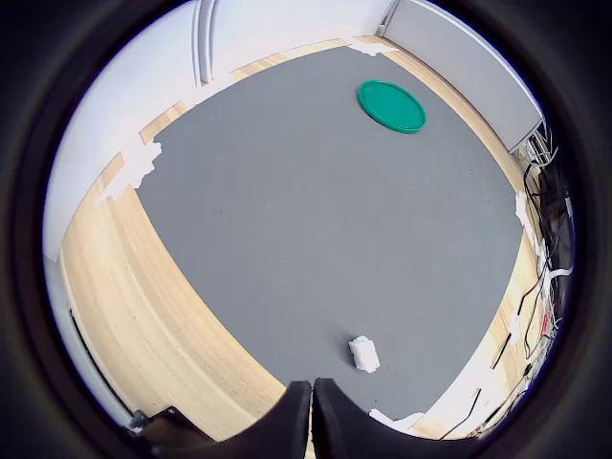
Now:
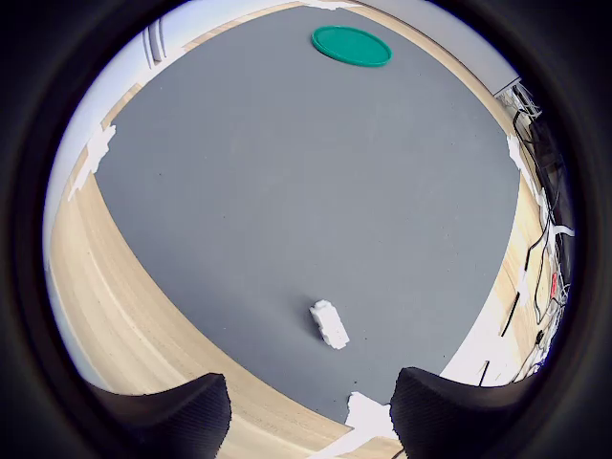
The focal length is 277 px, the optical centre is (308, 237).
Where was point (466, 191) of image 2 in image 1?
[474, 250]
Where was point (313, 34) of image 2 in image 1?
[359, 90]
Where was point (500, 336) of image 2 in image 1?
[491, 368]
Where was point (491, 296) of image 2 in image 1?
[486, 335]
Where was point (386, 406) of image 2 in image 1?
[396, 421]
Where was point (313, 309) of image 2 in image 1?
[352, 342]
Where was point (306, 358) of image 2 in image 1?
[340, 380]
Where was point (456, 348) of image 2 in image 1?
[455, 376]
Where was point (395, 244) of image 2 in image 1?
[417, 294]
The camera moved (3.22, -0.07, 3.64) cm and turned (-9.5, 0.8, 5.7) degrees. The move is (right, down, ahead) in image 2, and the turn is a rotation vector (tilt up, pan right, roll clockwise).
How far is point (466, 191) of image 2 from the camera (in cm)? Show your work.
Same point in image 1: (474, 250)
Lens distortion: too large to triangulate
Estimated depth ≈ 19.0 cm
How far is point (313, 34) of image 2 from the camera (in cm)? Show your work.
Same point in image 1: (359, 90)
Lens distortion: too large to triangulate
Estimated depth ≈ 18.8 cm
